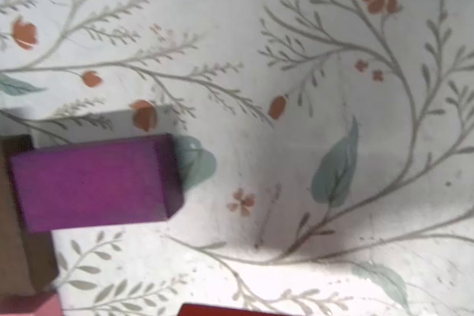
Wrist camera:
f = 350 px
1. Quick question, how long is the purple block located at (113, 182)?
Roughly 6.1 cm.
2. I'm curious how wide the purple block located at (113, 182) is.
Roughly 2.9 cm.
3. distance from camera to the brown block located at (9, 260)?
Roughly 13.8 cm.
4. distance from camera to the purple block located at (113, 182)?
Roughly 12.7 cm.
